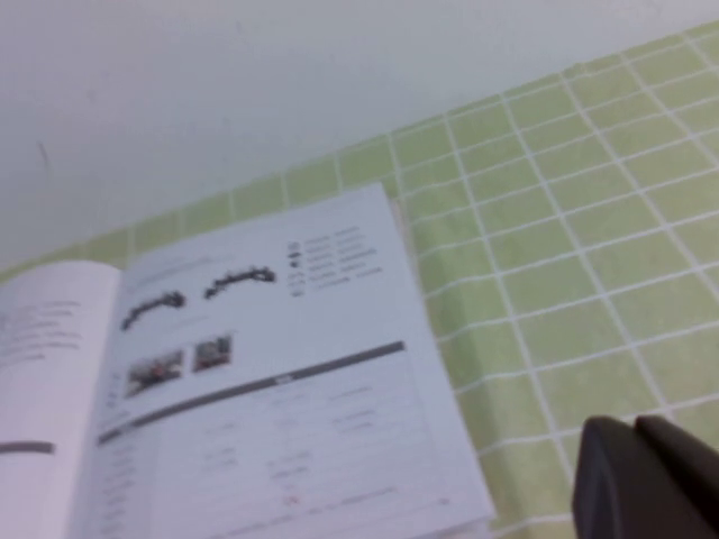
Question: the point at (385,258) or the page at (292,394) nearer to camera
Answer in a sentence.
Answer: Of the point at (385,258) and the page at (292,394), the shallower in depth is the page at (292,394).

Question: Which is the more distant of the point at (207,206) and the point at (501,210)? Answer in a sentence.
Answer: Between the point at (207,206) and the point at (501,210), the greater distance from the camera belongs to the point at (207,206).

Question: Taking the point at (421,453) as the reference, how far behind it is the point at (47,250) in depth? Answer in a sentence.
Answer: In this image, the point at (47,250) is behind the point at (421,453) by roughly 32.9 cm.

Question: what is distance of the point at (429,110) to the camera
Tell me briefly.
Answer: The depth of the point at (429,110) is 58.5 cm.

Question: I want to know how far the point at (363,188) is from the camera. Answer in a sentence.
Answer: Relative to the camera, the point at (363,188) sits at a depth of 52.7 cm.

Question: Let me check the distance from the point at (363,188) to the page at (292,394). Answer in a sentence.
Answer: Going straight from the point at (363,188) to the page at (292,394) covers 20.6 cm.

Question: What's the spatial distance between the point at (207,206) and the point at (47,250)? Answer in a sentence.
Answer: Taking depth into account, the point at (207,206) and the point at (47,250) are 16.8 cm apart.

